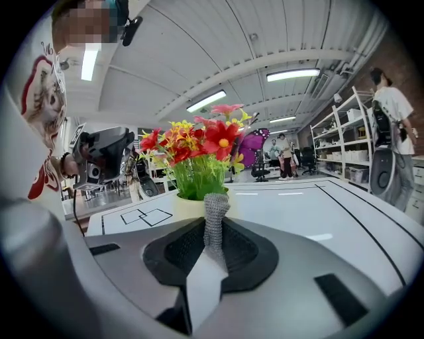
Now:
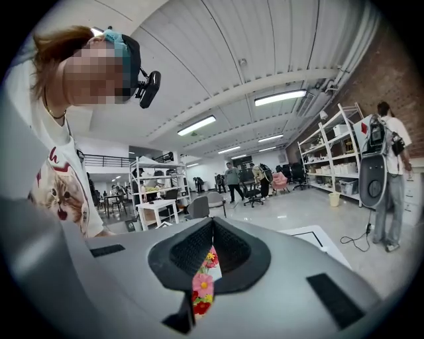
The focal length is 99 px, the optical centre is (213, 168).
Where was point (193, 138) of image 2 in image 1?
[202, 115]
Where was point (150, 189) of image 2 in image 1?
[160, 165]
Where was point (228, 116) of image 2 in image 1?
[238, 92]
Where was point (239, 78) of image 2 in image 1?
[250, 53]
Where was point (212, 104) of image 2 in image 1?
[223, 78]
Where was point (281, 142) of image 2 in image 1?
[293, 126]
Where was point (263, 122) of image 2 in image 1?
[275, 101]
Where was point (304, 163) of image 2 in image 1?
[315, 148]
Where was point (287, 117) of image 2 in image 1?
[301, 98]
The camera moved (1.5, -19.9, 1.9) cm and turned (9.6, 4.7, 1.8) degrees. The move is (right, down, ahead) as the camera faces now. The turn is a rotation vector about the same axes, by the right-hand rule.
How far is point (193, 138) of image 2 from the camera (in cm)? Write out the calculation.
In image 1: (202, 115)
Lens distortion: small
With the camera's turn undone = (202, 115) rotated by (-9.6, -4.7, -1.8) degrees = (193, 135)
Disparity in y = 135 - 138 = -3 px, too small to triangulate
Estimated depth: about 409.4 cm
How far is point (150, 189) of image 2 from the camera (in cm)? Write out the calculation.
In image 1: (160, 165)
Lens distortion: too large to triangulate
Estimated depth: about 264.0 cm
